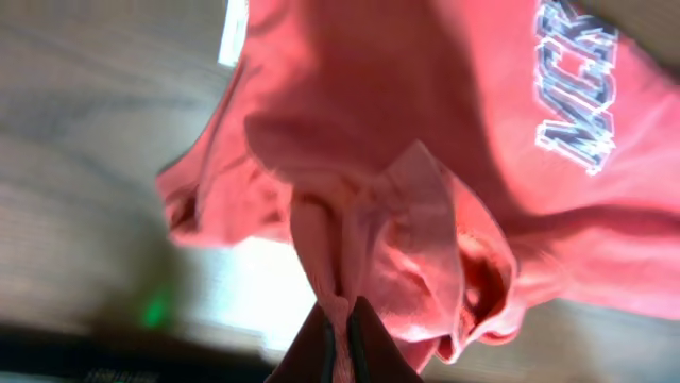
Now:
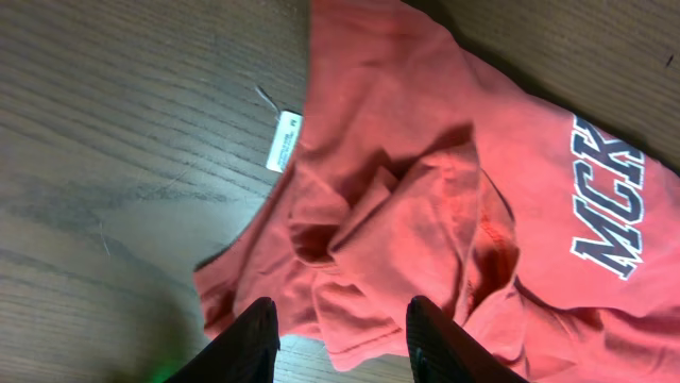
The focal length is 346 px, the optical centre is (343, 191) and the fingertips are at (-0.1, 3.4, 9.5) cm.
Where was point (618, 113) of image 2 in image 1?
out of view
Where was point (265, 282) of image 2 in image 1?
[225, 181]
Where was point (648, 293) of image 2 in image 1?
[622, 183]
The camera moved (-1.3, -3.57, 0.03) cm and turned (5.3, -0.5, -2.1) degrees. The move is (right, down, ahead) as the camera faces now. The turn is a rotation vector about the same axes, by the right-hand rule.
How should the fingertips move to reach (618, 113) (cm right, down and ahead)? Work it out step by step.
In image 1: out of view, so can't triangulate
Depth by eye ~ 18.6 cm
Right of the camera ~ 15.0 cm
Down from the camera ~ -4.3 cm
From the fingertips = (right, down, depth) - fingertips = (15.0, -4.3, 18.6) - (-0.1, 3.4, 9.5) = (15.1, -7.7, 9.1) cm
Is that point where the fingertips would close? no
